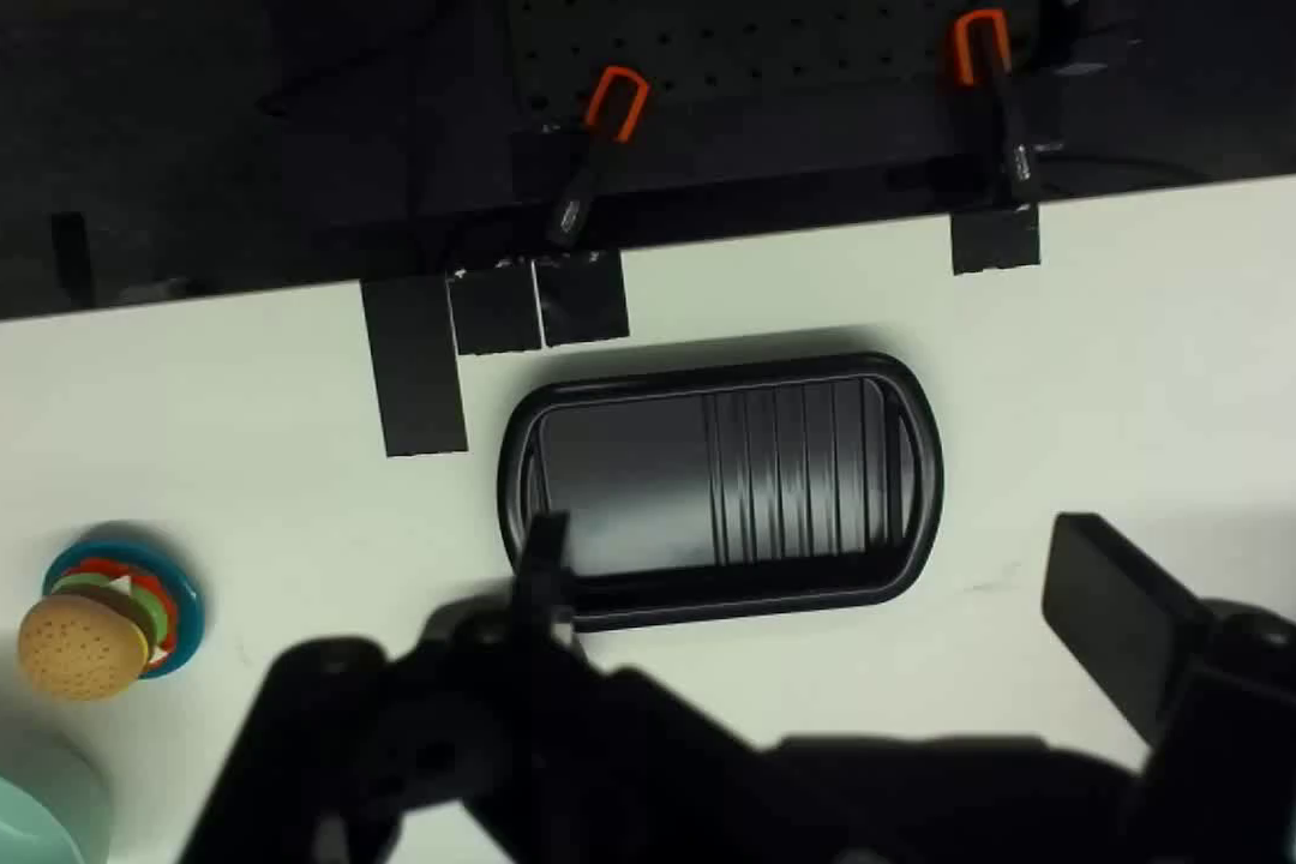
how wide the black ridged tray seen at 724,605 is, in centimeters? ~15.0cm
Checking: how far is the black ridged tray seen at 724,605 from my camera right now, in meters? ~0.527m
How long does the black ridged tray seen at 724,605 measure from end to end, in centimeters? ~26.3cm
